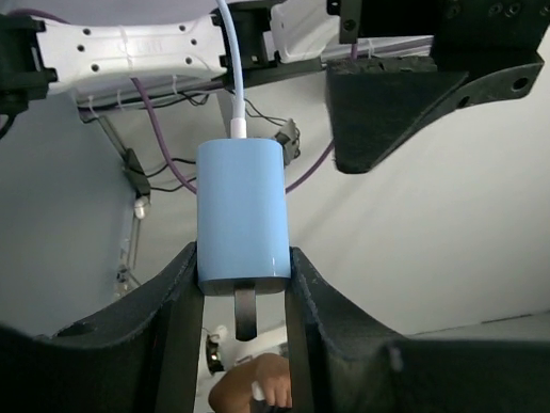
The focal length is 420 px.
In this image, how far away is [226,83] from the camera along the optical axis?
521 mm

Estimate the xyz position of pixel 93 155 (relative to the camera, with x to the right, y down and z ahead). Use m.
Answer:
(-0.351, -0.099, 0.793)

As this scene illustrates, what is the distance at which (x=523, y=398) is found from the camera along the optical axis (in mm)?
35

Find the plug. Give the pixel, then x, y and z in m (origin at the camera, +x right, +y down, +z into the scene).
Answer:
(242, 211), at (-0.009, 0.001, 0.118)

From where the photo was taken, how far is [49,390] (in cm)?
3.0

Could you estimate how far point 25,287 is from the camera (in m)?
0.54

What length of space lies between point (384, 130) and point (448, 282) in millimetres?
1896

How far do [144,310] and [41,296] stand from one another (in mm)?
573

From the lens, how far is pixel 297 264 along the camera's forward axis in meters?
0.12

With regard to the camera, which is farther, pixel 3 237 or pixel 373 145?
pixel 3 237

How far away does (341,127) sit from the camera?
0.17m

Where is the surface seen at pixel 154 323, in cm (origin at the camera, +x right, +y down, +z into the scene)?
(-2.3, 2.3, 8.0)

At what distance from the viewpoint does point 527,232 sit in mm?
1615

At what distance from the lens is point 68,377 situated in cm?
3.1

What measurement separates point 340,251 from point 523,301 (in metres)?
1.27

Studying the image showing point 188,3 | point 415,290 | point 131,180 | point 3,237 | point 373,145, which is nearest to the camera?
point 373,145

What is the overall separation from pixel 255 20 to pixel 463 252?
1.47 m

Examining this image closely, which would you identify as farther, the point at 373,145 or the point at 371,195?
the point at 371,195
